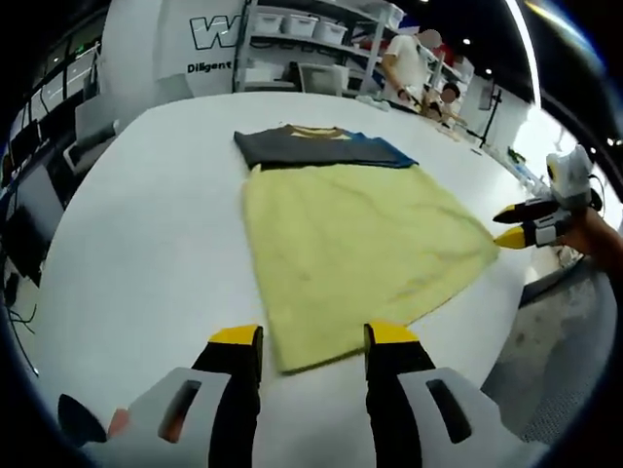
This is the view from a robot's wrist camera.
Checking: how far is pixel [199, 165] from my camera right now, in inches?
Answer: Looks like 10 inches.
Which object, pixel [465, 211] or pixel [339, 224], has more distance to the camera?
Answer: That's pixel [465, 211].
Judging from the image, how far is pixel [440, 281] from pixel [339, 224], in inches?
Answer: Straight line: 5 inches.
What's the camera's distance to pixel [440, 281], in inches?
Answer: I'd estimate 7 inches.
